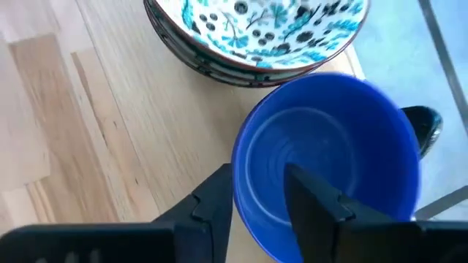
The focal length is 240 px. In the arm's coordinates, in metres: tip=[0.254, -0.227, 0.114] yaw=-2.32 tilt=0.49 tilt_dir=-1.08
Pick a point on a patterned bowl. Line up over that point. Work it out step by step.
Patterned bowl: pixel (270, 36)
Going straight down, the gripper lands at: (226, 163)
Error right in the image ≈ 0.017 m
Error up in the image ≈ 0.086 m
Image right, in the arm's axes = (cos(yaw), sin(yaw)) = (cos(-2.32), sin(-2.32)) = (-0.681, -0.732)
Image up, in the arm's axes = (-sin(yaw), cos(yaw)) = (0.732, -0.681)
Move = error right · image right + error up · image up = 0.017 · (-0.681, -0.732) + 0.086 · (0.732, -0.681) = (0.051, -0.071) m
New position = tip + move = (0.254, -0.227) + (0.051, -0.071) = (0.305, -0.298) m
Length of the move = √(0.051² + (-0.071)²) = 0.087 m
Lined up before the move (within 0.02 m)? 0.087 ≥ 0.02, so no
